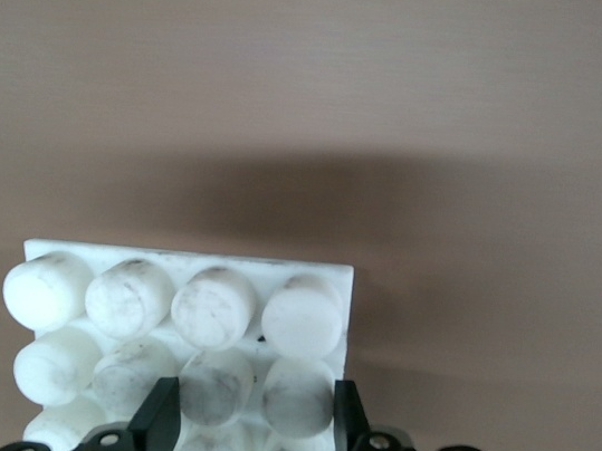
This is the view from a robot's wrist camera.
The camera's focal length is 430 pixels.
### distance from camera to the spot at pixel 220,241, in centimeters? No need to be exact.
15 centimeters

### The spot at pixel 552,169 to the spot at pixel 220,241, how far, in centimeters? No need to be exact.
11 centimeters

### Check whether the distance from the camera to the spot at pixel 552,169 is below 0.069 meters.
no

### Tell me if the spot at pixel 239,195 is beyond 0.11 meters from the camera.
yes

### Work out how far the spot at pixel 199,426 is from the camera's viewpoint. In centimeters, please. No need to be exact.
15 centimeters

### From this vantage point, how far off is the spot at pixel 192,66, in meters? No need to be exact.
0.14 meters

